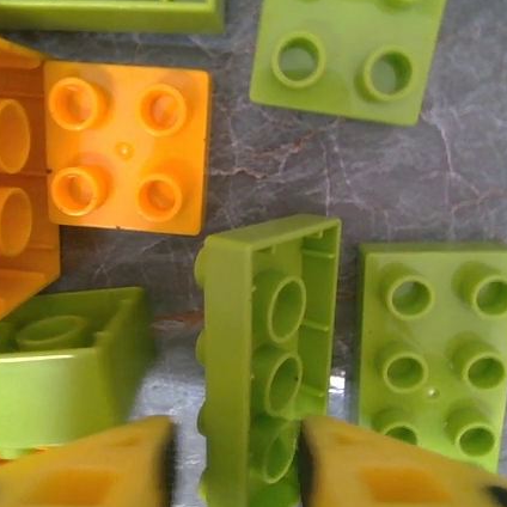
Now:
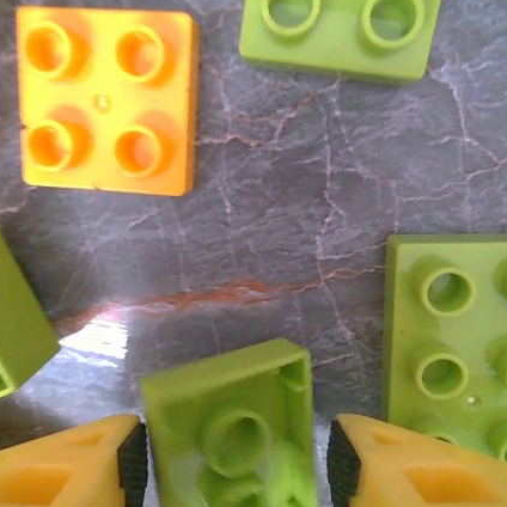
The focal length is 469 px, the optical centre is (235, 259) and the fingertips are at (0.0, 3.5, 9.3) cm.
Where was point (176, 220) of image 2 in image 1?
[185, 245]
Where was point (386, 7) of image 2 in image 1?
[385, 62]
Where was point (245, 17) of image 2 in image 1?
[256, 68]
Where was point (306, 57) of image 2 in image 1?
[311, 105]
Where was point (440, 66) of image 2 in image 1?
[430, 108]
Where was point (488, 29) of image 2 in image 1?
[473, 77]
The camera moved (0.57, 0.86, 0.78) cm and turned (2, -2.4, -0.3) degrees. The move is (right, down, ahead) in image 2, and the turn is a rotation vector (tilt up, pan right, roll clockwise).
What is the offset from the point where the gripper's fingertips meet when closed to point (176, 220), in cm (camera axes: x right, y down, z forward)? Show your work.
Same point in image 1: (185, 245)
Lens distortion: small
With the camera's turn undone = (185, 245) rotated by (-2, 2.4, 0.3) degrees = (205, 261)
Shift in y = 261 - 220 = 41 px
Pixels from centre = 261 - 259 = 2 px
Depth = (focal length · move down - pixels from centre · move ahead) / shift = (469 · 0.86 - 2 · 0.78) / 41 = (403.34 - 1.56) / 41 = 401.78 / 41 = 9.8 cm
Right of the camera = (x - centre x) · depth / focal length = (176 - 235) · 9.8 / 469 = -1.2 cm
Down from the camera = (y - centre y) · depth / focal length = (220 - 259) · 9.8 / 469 = -0.8 cm
From the fingertips = (right, down, depth) - fingertips = (-1.2, -0.8, 9.8) - (0.0, 3.5, 9.3) = (-1.2, -4.3, 0.5) cm
If I closed now, would that point be between the fingertips? no
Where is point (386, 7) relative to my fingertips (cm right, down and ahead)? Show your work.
Same point in image 1: (385, 62)
Lens distortion: small
With the camera's turn undone = (385, 62) rotated by (-2, 2.4, 0.3) degrees = (406, 79)
Shift in y = 79 - 7 = 72 px
Pixels from centre = 79 - 259 = -180 px
Depth = (focal length · move down - pixels from centre · move ahead) / shift = (469 · 0.86 - (-180) · 0.78) / 72 = (403.34 - (-140.4)) / 72 = 543.74 / 72 = 7.6 cm
Right of the camera = (x - centre x) · depth / focal length = (386 - 235) · 7.6 / 469 = 2.4 cm
Down from the camera = (y - centre y) · depth / focal length = (7 - 259) · 7.6 / 469 = -4.1 cm
From the fingertips = (right, down, depth) - fingertips = (2.4, -4.1, 7.6) - (0.0, 3.5, 9.3) = (2.4, -7.6, -1.7) cm
If I closed now, would that point be between the fingertips? no
